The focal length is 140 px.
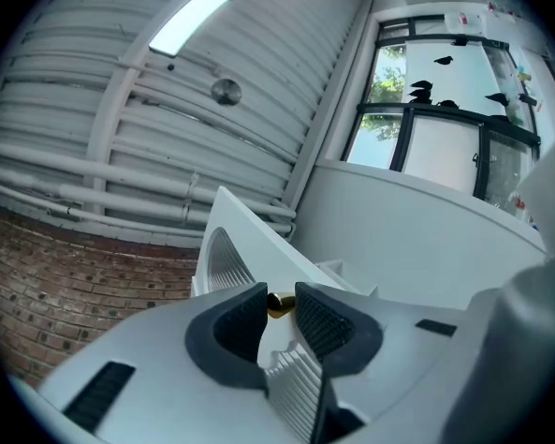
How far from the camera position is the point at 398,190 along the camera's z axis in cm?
87.1

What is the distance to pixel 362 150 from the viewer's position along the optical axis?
144.7cm

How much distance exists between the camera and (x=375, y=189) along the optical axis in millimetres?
1015

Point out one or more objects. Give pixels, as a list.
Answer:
- small brass knob (280, 303)

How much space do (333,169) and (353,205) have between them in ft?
1.532

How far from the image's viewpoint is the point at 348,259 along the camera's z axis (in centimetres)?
112.9

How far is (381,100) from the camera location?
117.2 centimetres

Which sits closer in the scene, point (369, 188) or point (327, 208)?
point (369, 188)

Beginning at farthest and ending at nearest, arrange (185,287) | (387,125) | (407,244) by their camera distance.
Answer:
(387,125) → (407,244) → (185,287)

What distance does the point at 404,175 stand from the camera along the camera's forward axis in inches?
32.84

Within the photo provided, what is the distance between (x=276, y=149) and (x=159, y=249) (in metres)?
1.412

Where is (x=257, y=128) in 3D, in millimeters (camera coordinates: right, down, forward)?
(-199, -920, 1229)

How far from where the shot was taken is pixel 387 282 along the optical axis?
843 millimetres

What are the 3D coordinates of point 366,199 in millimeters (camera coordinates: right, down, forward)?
(754, -180, 1070)

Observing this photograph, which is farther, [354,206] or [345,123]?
[345,123]

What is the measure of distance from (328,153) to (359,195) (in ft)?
2.208

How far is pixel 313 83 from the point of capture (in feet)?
4.064

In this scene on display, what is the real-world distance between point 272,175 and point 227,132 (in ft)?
2.185
